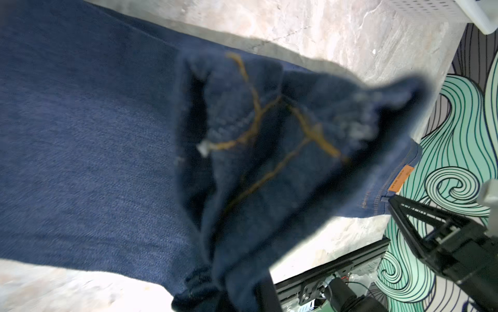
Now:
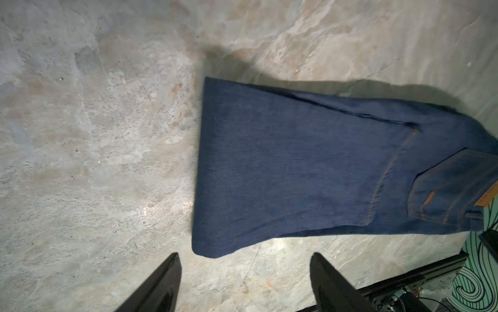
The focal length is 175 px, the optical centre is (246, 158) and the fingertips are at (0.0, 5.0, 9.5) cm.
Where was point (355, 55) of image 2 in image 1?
[256, 11]
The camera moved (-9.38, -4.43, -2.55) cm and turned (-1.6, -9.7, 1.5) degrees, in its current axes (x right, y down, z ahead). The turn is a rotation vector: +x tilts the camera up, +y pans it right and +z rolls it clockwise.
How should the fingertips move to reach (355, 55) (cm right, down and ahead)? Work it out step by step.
Match in image 1: (256, 11)
Lens distortion: small
Corrected for the turn = (256, 11) rotated by (1.6, 9.7, -1.5) degrees = (283, -2)
Parallax in x = 283 − 355 = -72 px
Pixels from centre = 283 − 246 = 37 px
Depth = (focal length × move right − pixels from centre × move ahead) / parallax = (175 × (-9.38) − 37 × (-2.55)) / (-72) = (-1641.5 − (-94.35)) / (-72) = -1547.15 / (-72) = 21.5 cm
Right of the camera ≈ 13.5 cm
Down from the camera ≈ -11.9 cm
From the fingertips = (right, down, depth) − fingertips = (13.5, -11.9, 21.5) − (0.0, 5.0, 9.5) = (13.5, -16.9, 12.0) cm
Between the fingers? no
